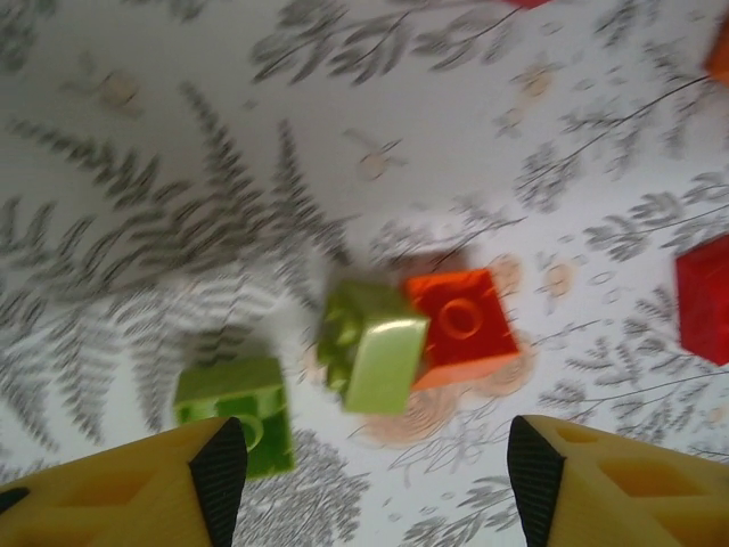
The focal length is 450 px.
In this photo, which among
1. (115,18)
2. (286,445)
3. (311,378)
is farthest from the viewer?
(311,378)

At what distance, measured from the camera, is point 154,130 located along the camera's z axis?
0.122 m

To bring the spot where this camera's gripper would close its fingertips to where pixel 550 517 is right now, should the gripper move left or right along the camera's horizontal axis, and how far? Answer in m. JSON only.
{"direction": "right", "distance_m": 0.029}

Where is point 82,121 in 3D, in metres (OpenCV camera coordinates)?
(-0.076, -0.041, 0.116)

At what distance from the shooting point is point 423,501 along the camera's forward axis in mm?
189

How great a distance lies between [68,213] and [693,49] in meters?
0.218

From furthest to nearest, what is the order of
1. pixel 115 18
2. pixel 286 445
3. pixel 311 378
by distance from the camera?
1. pixel 311 378
2. pixel 286 445
3. pixel 115 18

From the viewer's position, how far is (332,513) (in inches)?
6.98

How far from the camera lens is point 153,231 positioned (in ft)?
0.423

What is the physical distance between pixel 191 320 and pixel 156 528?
88 mm

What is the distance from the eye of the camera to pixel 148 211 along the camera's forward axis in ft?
0.417

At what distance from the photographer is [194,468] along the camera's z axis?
7.0cm

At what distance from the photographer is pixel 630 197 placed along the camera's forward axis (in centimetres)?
17.4

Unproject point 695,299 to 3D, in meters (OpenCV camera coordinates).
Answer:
(0.142, 0.011, 0.191)

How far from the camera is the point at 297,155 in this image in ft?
0.441

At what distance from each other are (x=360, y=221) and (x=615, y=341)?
0.131 meters

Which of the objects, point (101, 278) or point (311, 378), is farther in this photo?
point (311, 378)

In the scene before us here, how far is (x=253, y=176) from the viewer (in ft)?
0.435

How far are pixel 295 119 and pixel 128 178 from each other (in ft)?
0.165

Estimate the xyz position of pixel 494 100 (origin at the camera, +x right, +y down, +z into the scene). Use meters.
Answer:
(0.042, -0.058, 0.147)

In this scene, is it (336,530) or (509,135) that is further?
(336,530)

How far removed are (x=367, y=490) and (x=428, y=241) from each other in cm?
10.4

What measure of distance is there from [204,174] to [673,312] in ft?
0.674

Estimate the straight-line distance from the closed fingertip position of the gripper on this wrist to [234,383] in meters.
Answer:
0.054

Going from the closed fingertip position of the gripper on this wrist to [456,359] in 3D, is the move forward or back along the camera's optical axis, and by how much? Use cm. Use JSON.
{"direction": "forward", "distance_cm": 4.2}

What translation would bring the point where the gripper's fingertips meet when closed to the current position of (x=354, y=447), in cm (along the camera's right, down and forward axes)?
(-0.7, 3.2, 7.7)
